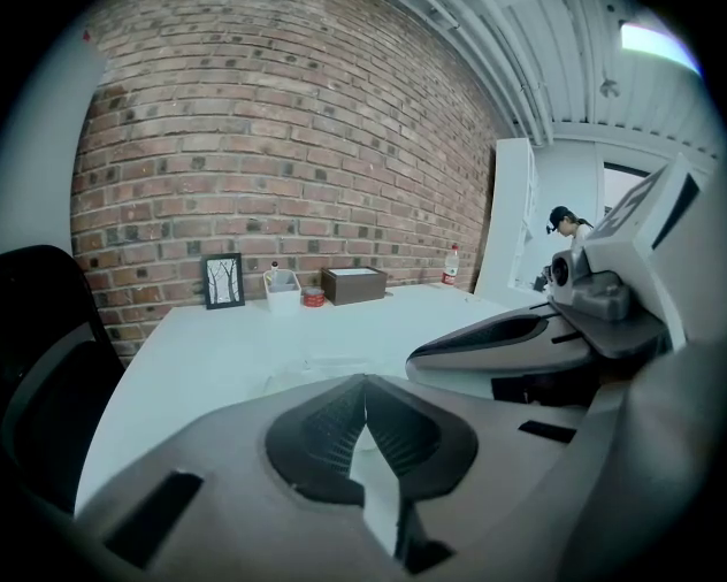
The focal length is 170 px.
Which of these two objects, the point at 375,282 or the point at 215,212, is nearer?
the point at 215,212

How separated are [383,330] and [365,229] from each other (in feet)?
1.298

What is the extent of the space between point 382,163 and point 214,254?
25.52 inches

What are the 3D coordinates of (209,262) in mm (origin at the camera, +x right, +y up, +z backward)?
(-417, 76, -379)

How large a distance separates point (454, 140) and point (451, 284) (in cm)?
84.2

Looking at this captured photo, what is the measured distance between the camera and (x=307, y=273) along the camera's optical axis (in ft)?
1.867

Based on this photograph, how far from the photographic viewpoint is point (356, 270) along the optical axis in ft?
2.088

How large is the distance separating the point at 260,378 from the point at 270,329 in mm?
147

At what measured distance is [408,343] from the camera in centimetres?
37.8

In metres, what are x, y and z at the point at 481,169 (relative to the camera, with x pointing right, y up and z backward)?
(0.862, 0.889, -0.969)

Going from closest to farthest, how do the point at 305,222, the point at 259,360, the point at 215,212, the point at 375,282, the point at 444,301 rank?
the point at 259,360
the point at 215,212
the point at 305,222
the point at 375,282
the point at 444,301

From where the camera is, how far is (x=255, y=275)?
1.561 feet

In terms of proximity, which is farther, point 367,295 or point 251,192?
point 367,295

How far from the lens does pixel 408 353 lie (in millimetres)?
345

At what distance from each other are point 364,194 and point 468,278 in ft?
3.700

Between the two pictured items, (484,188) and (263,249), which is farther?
(484,188)

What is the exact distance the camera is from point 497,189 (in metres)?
1.009

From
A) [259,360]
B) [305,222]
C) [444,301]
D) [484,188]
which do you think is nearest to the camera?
[259,360]

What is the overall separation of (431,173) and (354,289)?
703mm

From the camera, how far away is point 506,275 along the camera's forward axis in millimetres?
1068

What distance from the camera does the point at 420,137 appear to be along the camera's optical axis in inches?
24.39

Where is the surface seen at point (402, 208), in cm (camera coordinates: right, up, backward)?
(16.6, 35.5, -69.7)

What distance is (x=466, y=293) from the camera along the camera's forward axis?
2.689 feet
